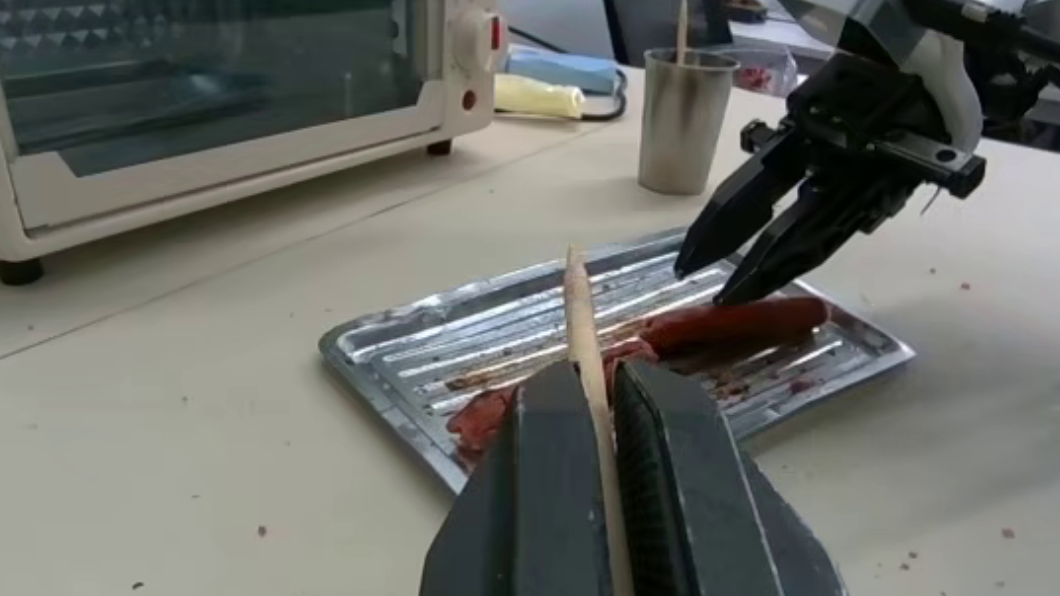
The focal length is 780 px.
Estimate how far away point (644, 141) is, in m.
0.533
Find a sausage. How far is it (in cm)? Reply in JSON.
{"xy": [760, 326], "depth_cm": 33.3}
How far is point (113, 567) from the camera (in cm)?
21.2
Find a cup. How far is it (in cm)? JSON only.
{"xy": [685, 95], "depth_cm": 50.1}
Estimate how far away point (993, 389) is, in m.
0.325
